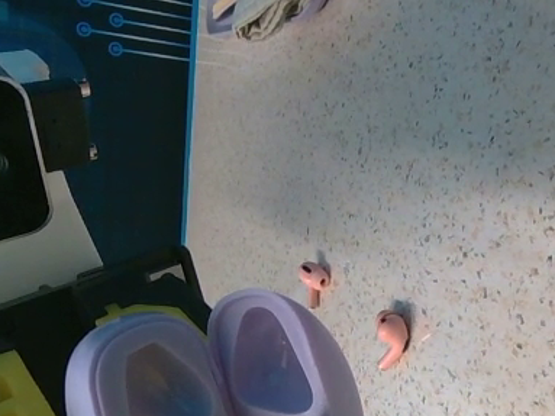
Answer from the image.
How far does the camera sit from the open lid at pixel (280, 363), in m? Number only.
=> 0.104
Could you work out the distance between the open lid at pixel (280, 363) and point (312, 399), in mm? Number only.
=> 12
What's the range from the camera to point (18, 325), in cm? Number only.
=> 15.4
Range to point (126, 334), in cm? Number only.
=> 10.4
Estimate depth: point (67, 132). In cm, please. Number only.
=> 15.8
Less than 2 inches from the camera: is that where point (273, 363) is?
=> nope
